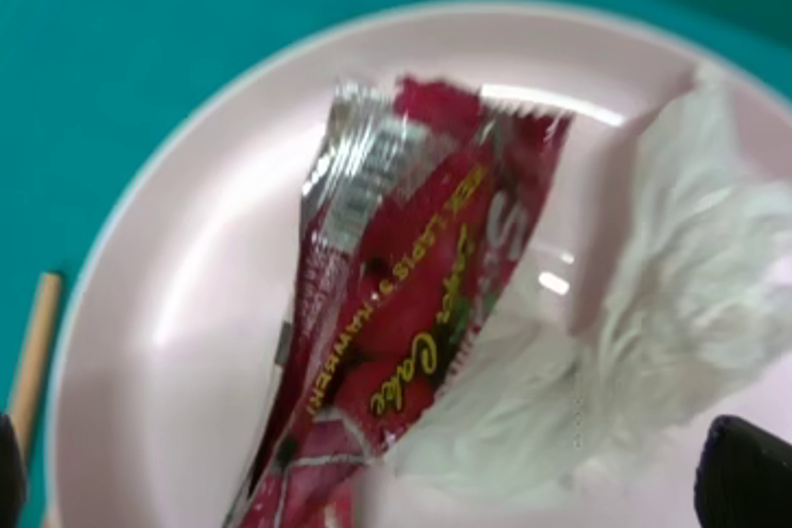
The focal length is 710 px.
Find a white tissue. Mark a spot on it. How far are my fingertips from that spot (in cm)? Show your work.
Where the fingertips would meet: at (354, 453), depth: about 9.5 cm
White tissue: at (559, 404), depth: about 16.0 cm
Ahead = object depth - fingertip depth = 16.0 - 9.5 = 6.5 cm
Right of the fingertips: about 4.6 cm
Down from the fingertips: about 1.3 cm
Distance = sqrt(ahead^2 + right^2 + down^2) = sqrt(6.5^2 + 4.6^2 + 1.3^2) = 8.1 cm
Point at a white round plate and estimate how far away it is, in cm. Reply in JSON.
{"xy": [166, 348], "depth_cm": 17.1}
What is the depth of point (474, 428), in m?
0.16
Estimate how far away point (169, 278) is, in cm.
17.1
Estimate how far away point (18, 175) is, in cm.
19.2
